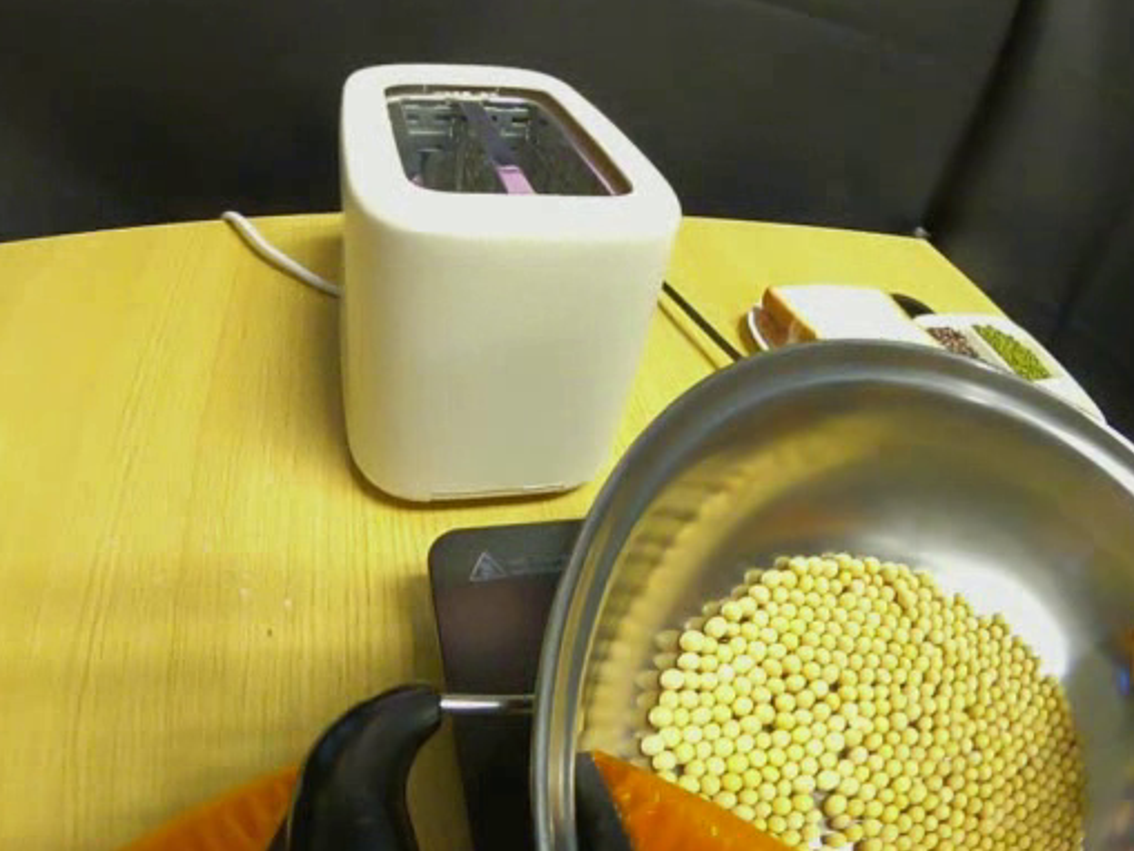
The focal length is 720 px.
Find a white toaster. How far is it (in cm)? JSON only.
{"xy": [506, 201], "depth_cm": 22.9}
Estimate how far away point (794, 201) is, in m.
0.746
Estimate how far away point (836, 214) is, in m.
0.774
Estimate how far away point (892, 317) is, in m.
0.389
